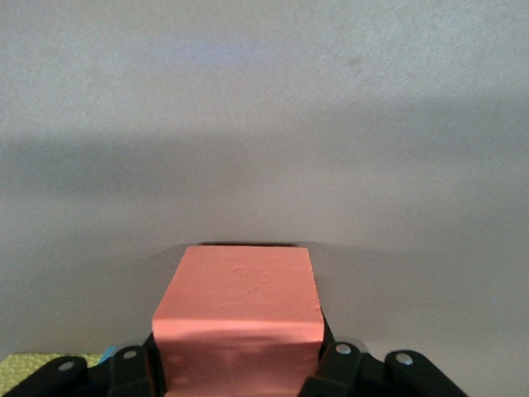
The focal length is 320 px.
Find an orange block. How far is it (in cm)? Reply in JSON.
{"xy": [237, 320], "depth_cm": 11.1}
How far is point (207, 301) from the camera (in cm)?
12.1
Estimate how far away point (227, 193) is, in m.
0.169
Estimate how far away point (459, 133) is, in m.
0.162
